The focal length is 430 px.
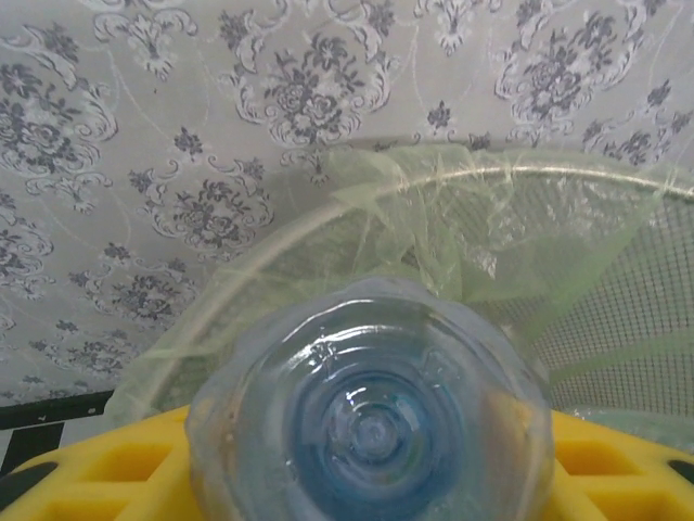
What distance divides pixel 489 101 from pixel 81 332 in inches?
11.46

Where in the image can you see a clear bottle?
[369, 429]

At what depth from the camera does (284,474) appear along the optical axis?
6.3 cm

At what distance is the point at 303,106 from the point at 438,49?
61 millimetres

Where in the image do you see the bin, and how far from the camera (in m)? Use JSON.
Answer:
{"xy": [272, 252], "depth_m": 0.139}

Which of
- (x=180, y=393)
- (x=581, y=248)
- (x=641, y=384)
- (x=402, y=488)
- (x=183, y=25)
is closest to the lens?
(x=402, y=488)

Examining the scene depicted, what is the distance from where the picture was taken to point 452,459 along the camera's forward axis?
65mm

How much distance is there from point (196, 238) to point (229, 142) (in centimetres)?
6.7

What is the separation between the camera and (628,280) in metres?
0.188

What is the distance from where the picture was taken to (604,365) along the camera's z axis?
224 millimetres

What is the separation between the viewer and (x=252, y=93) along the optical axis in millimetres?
176

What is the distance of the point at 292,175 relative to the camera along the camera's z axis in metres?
0.213

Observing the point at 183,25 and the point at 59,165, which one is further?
the point at 59,165

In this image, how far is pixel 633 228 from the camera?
0.168m

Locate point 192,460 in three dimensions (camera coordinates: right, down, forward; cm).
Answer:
(-2.5, 3.1, 6.5)

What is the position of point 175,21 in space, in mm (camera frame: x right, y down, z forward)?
(-63, -85, 149)

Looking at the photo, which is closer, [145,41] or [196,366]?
[196,366]

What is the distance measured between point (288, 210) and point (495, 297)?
0.116m

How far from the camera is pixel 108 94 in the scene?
0.544 ft
